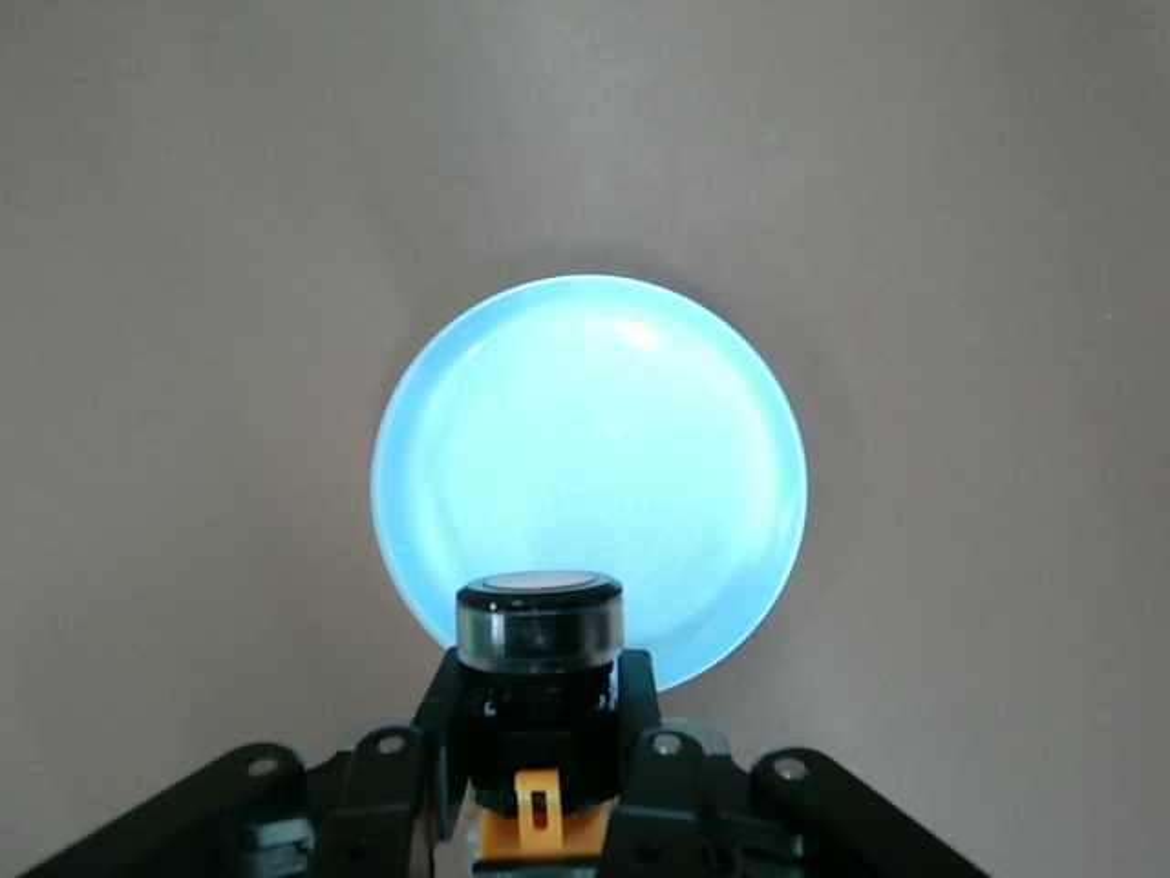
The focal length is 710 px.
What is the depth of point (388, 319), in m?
0.318
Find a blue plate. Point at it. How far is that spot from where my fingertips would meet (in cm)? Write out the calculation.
Where the fingertips would meet: pixel (546, 715), depth ≈ 16.4 cm
Blue plate: pixel (587, 425), depth ≈ 31.4 cm
Ahead = object depth - fingertip depth = 31.4 - 16.4 = 15.0 cm
Right of the fingertips ≈ 0.9 cm
Down from the fingertips ≈ -7.2 cm
Straight-line distance = sqrt(ahead^2 + right^2 + down^2) = sqrt(15.0^2 + 0.9^2 + (-7.2)^2) = 16.7 cm
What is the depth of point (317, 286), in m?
0.318
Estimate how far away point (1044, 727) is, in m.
0.325
